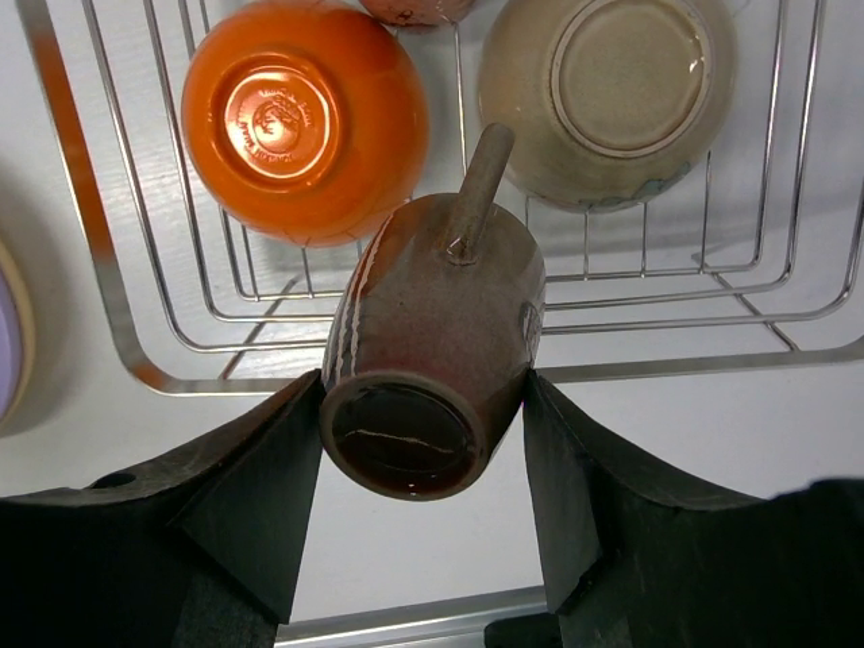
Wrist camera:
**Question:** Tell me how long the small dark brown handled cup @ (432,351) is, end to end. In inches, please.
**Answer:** roughly 4 in

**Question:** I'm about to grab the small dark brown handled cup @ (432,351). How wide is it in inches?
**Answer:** roughly 2 in

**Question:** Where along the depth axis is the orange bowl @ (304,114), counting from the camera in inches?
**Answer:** roughly 8 in

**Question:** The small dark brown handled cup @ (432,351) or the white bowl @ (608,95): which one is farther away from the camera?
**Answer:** the white bowl

